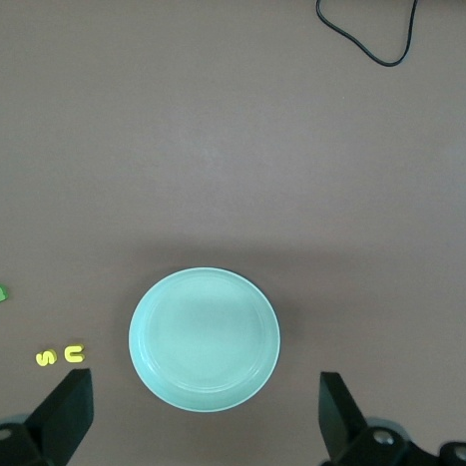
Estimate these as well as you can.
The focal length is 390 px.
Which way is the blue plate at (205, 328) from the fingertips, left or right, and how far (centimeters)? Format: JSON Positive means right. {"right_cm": -2.7}
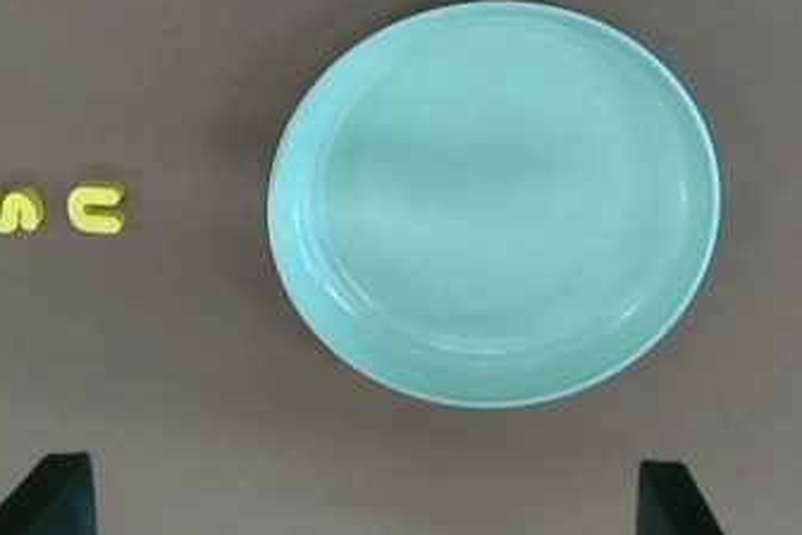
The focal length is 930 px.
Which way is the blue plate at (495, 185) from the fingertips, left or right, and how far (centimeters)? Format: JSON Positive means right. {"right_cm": 4.1}
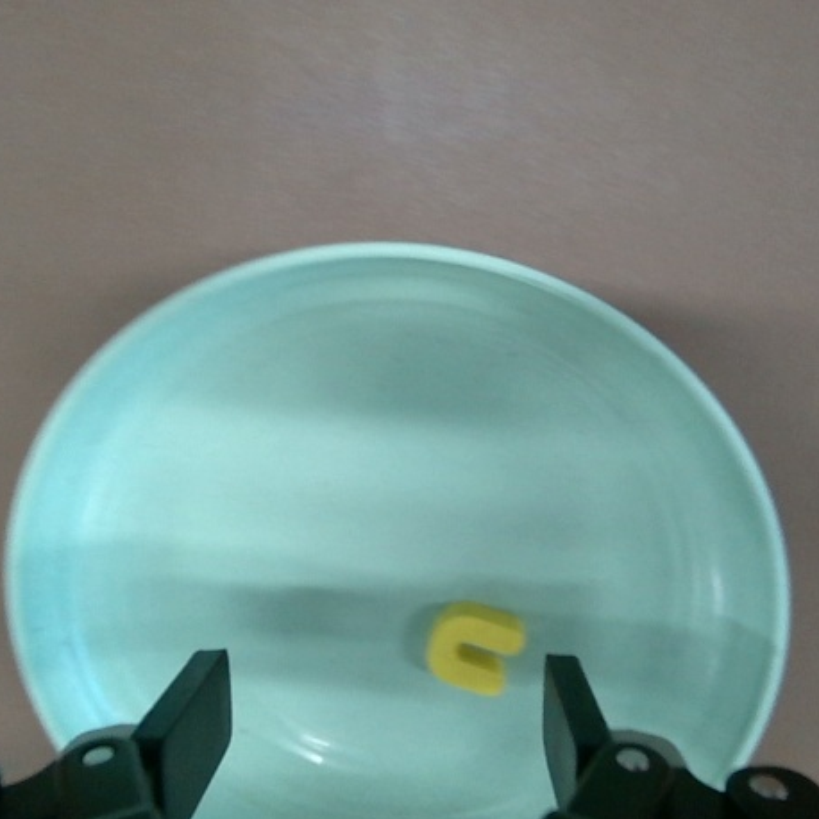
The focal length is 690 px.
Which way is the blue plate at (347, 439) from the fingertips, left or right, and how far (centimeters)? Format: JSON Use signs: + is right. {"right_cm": -1.3}
